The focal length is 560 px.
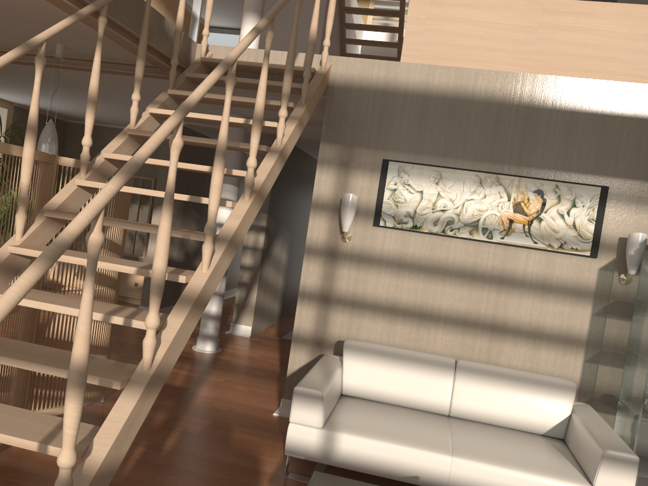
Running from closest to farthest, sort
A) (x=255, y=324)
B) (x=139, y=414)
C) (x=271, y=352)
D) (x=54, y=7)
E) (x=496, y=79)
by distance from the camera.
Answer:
(x=139, y=414) → (x=54, y=7) → (x=496, y=79) → (x=271, y=352) → (x=255, y=324)

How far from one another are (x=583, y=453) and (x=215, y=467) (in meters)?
2.04

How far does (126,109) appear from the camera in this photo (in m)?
6.32

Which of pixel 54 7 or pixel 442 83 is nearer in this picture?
pixel 54 7

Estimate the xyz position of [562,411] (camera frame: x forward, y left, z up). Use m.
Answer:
(3.40, -1.44, -1.02)

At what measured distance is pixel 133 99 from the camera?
11.1ft

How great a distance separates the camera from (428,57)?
4185mm

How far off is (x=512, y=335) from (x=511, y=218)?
0.82 meters

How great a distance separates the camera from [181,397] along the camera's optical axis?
4279 mm

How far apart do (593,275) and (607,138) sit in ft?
3.04

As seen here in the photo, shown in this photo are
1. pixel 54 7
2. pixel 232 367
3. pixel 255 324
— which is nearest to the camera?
pixel 54 7

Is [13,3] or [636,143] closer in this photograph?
[13,3]

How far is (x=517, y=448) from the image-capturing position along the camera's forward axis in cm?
310

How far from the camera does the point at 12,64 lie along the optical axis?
464 centimetres

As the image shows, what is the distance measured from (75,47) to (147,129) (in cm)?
113

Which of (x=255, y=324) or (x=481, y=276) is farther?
(x=255, y=324)

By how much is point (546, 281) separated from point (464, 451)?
4.76 ft

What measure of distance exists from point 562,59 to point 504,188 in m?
1.04

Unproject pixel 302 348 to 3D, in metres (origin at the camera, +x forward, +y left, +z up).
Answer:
(4.20, 0.16, -0.79)

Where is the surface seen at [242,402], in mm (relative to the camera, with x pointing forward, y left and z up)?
(4364, 637, -1243)

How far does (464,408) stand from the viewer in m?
3.49

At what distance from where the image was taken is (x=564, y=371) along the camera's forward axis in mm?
3854

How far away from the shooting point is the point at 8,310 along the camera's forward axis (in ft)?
4.21
